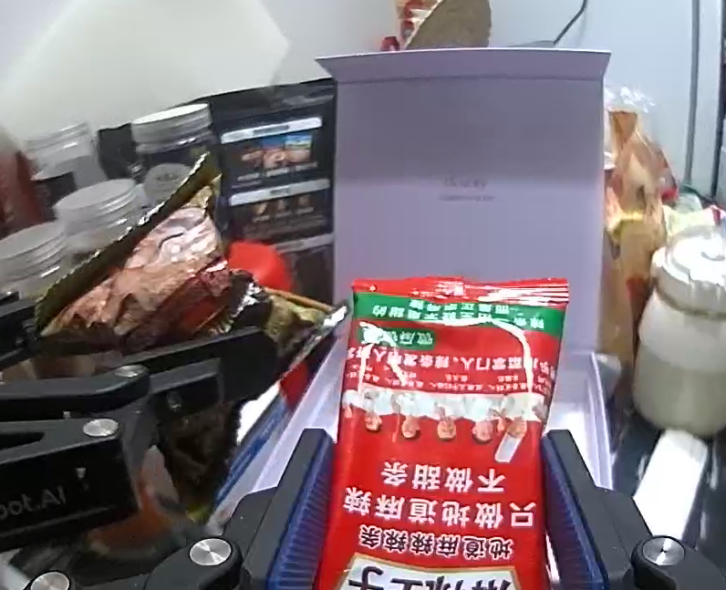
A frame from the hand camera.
The point at (x=419, y=457) lies at roughly 11 cm from the camera.
As far as I can tell, the point at (x=112, y=450) is 10 cm from the camera.
Relative to the point at (x=576, y=272), the point at (x=299, y=265) is further back by 7 cm.
As the crow flies, the point at (x=8, y=272) to the point at (x=419, y=457) is 29 cm.
